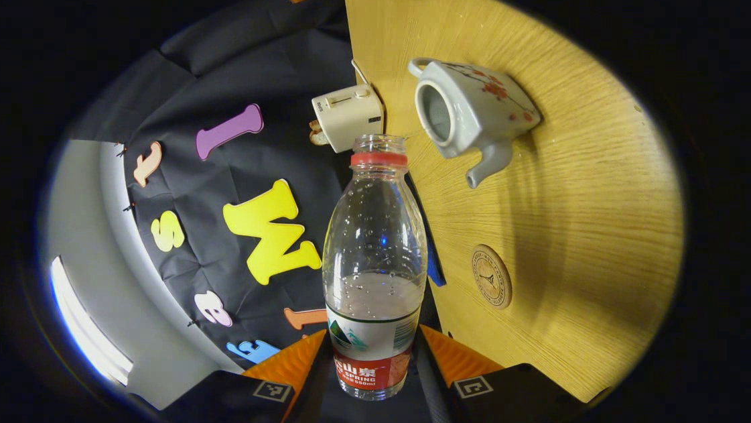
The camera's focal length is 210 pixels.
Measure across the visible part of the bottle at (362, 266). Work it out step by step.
True size ≈ 5.2 cm
Edge pixels: (323, 265), (425, 269)
Size in the image = √((425 − 323)² + (269 − 265)²) = 102 px
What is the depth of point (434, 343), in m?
0.11
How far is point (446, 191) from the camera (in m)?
0.36
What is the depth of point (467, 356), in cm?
9.2
